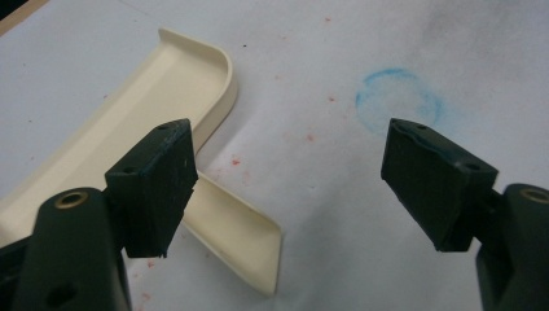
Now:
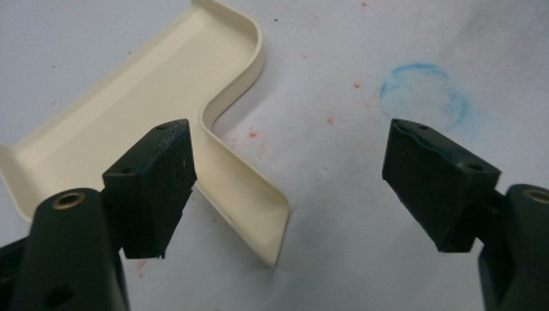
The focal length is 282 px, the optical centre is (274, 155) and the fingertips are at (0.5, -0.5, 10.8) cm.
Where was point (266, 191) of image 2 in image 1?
[254, 218]
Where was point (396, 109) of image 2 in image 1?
[374, 117]
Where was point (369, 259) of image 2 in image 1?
[369, 274]
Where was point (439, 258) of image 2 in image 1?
[439, 260]
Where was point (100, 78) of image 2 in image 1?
[78, 125]
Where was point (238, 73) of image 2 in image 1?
[213, 103]
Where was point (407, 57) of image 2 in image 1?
[376, 65]
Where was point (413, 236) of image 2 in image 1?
[411, 243]
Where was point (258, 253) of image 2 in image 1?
[254, 285]
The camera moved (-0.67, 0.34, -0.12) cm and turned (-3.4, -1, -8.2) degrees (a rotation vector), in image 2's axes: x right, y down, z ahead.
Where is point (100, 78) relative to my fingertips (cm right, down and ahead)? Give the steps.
In image 1: (78, 125)
Lens distortion: small
Corrected for the turn = (78, 125) rotated by (3.4, 1, 8.2) degrees = (91, 81)
Shift in x = 91 − 100 = -9 px, too small to triangulate
Depth by eye ≈ 21.4 cm
Right of the camera ≈ -13.4 cm
Down from the camera ≈ -5.9 cm
From the fingertips = (right, down, depth) − fingertips = (-13.4, -5.9, 21.4) − (0.5, -0.5, 10.8) = (-13.9, -5.4, 10.6) cm
Between the fingers? no
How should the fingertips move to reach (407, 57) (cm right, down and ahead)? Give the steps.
In image 1: (376, 65)
Lens distortion: small
Corrected for the turn = (376, 65) rotated by (3.4, 1, 8.2) degrees = (397, 62)
Shift in x = 397 − 407 = -10 px
Pixels from centre = 397 − 274 = 123 px
Depth = (focal length × move right − pixels from centre × move ahead) / shift = (282 × (-0.67) − 123 × (-0.12)) / (-10) = (-188.94 − (-14.76)) / (-10) = -174.18 / (-10) = 17.4 cm
Right of the camera = (x − centre x) × depth / focal length = (407 − 274) × 17.4 / 282 = 8.2 cm
Down from the camera = (y − centre y) × depth / focal length = (57 − 155) × 17.4 / 282 = -6.0 cm
From the fingertips = (right, down, depth) − fingertips = (8.2, -6.0, 17.4) − (0.5, -0.5, 10.8) = (7.7, -5.5, 6.6) cm
Between the fingers? no
